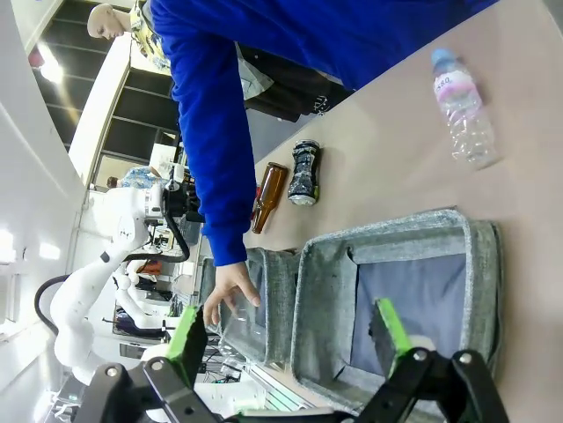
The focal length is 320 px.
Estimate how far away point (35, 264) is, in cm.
312.4
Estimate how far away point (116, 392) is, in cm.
7.9
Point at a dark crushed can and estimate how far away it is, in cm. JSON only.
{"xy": [305, 172], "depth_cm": 64.2}
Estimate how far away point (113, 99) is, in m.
4.618
